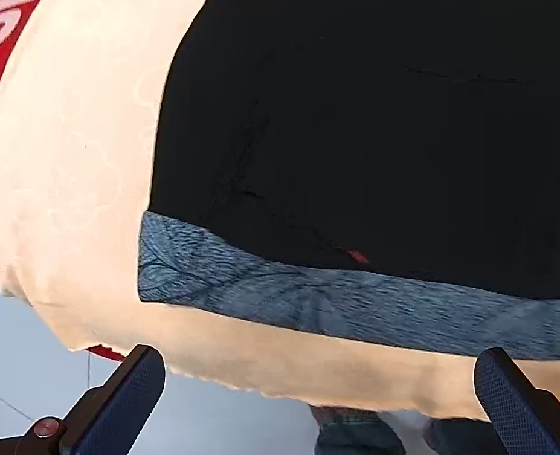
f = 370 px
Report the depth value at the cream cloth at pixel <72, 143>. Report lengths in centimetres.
25.8 cm
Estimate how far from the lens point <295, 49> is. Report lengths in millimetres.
219 mm
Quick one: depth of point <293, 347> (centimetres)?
24.0 cm
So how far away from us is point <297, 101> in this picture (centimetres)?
21.2 cm
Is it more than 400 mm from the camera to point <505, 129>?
no
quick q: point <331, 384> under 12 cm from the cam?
no
